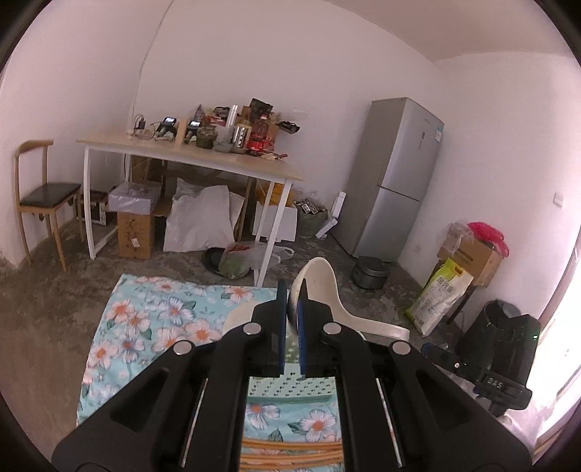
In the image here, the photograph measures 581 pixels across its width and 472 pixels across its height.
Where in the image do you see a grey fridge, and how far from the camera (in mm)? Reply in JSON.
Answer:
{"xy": [396, 174], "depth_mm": 1826}

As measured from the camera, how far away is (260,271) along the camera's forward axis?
3.877 feet

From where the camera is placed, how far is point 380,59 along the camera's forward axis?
1.855 m

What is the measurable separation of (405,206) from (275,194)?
4.146 ft

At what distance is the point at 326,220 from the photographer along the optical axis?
2.326 metres

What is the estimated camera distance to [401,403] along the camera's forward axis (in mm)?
44

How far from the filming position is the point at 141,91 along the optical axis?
5.189 feet

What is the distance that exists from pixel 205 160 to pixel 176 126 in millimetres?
669

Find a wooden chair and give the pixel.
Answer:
[40, 196]

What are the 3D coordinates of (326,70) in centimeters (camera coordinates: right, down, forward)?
(36.3, -166.7, 186.0)

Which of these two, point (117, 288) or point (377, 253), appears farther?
point (377, 253)

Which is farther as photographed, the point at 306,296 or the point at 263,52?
the point at 263,52

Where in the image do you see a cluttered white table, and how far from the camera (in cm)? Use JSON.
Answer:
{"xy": [189, 156], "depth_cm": 87.3}

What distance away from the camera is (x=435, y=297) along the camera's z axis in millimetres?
1267

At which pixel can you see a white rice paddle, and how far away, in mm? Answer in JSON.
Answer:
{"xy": [323, 291], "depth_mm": 138}

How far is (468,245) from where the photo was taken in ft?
4.034

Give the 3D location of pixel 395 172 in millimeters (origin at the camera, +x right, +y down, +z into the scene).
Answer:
(939, -530, 1815)

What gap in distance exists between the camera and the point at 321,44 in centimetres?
172.3

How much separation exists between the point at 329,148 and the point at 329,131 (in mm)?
185

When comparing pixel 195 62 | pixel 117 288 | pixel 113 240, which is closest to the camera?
pixel 117 288

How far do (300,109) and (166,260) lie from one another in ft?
5.949
